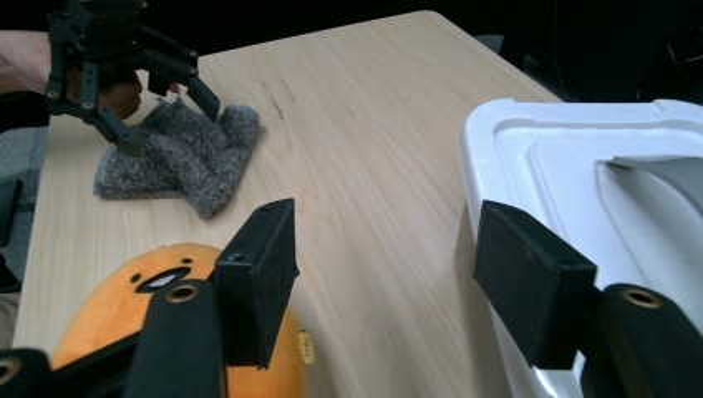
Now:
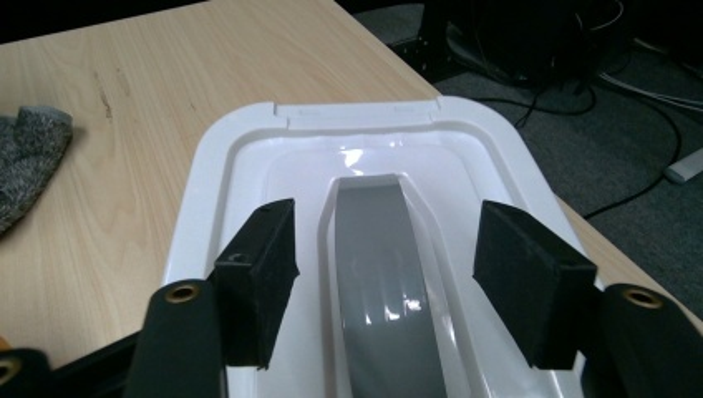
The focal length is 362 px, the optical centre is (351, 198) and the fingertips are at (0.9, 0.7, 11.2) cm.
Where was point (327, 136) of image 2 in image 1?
[565, 128]
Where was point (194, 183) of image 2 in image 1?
[478, 155]
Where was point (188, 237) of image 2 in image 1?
[491, 194]
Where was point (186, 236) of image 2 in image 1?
[490, 193]
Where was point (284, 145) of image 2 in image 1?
[531, 133]
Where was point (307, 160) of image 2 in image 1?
[559, 145]
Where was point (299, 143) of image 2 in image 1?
[544, 132]
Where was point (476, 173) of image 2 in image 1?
out of view
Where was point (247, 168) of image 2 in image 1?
[506, 149]
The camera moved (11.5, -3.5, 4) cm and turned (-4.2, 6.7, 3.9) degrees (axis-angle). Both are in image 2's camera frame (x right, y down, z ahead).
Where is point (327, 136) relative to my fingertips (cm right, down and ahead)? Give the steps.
Match in image 1: (565, 128)
Lens distortion: small
Without the rotation = (565, 128) rotated by (4.2, -6.7, -3.9) degrees = (509, 92)
Shift in x = 509 - 327 = 182 px
Pixels from centre = 509 - 351 = 158 px
Depth = (focal length * move right - pixels from centre * move ahead) / shift = (362 * 11.5 - 158 * 4) / 182 = (4163 - 632) / 182 = 3531 / 182 = 19.4 cm
Right of the camera = (x - centre x) * depth / focal length = (327 - 351) * 19.4 / 362 = -1.3 cm
Down from the camera = (y - centre y) * depth / focal length = (136 - 198) * 19.4 / 362 = -3.3 cm
Offset = (right, down, depth) - fingertips = (-1.3, -3.3, 19.4) - (0.9, 0.7, 11.2) = (-2.2, -4.0, 8.2) cm
Would the fingertips close on that exact spot? no
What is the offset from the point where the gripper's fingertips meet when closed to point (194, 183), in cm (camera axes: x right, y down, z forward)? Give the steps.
Match in image 1: (478, 155)
Lens distortion: small
Without the rotation = (478, 155) rotated by (4.2, -6.7, -3.9) degrees = (429, 123)
Shift in x = 429 - 194 = 235 px
Pixels from centre = 429 - 351 = 78 px
Depth = (focal length * move right - pixels from centre * move ahead) / shift = (362 * 11.5 - 78 * 4) / 235 = (4163 - 312) / 235 = 3851 / 235 = 16.4 cm
Right of the camera = (x - centre x) * depth / focal length = (194 - 351) * 16.4 / 362 = -7.1 cm
Down from the camera = (y - centre y) * depth / focal length = (183 - 198) * 16.4 / 362 = -0.7 cm
Offset = (right, down, depth) - fingertips = (-7.1, -0.7, 16.4) - (0.9, 0.7, 11.2) = (-8.0, -1.4, 5.2) cm
Would the fingertips close on that exact spot? no
